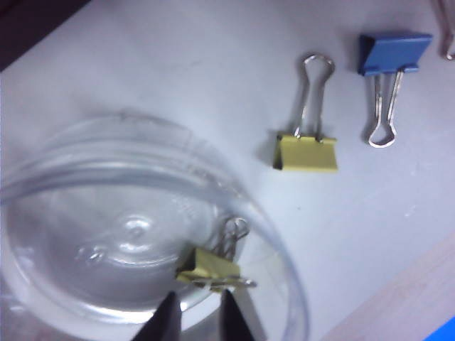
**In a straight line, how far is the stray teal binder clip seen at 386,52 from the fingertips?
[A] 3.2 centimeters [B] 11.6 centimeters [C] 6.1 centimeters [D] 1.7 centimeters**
B

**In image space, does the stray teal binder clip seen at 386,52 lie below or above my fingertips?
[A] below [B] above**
B

